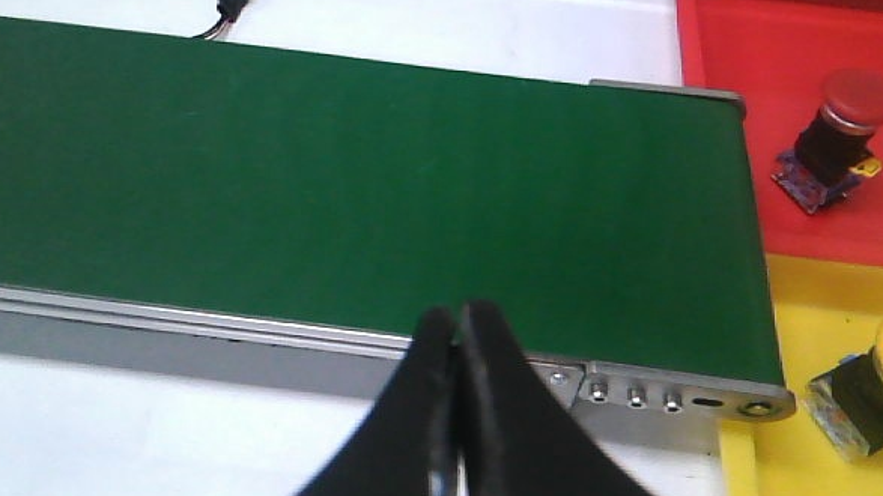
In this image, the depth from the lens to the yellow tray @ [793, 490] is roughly 32.3 centimeters.
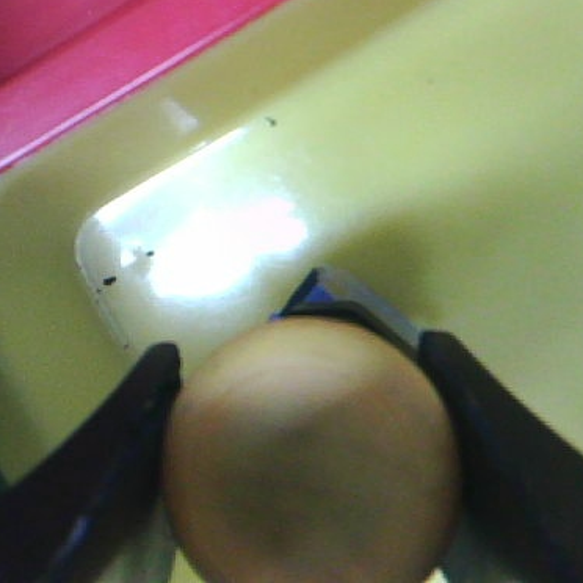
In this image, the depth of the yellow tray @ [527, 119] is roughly 17.1 centimeters.
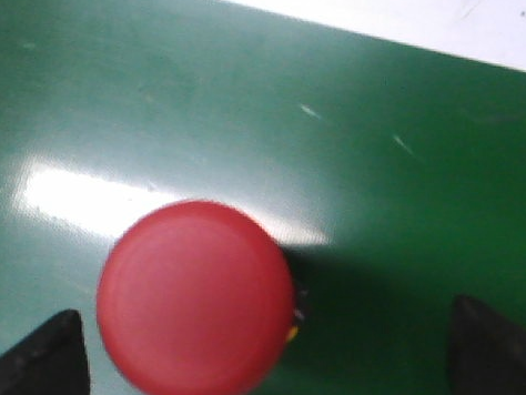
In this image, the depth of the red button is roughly 9.3 centimeters.
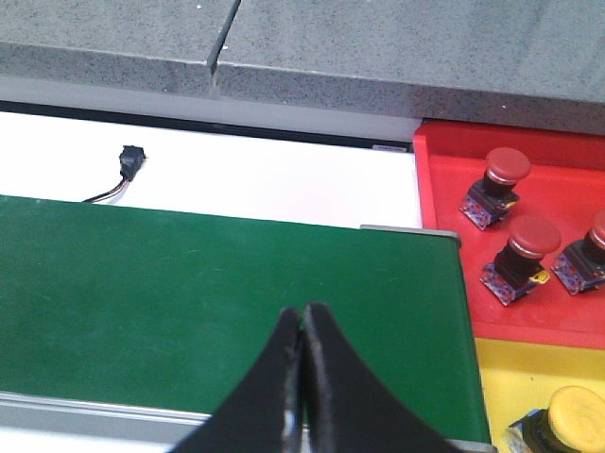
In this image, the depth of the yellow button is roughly 27.2 centimeters.
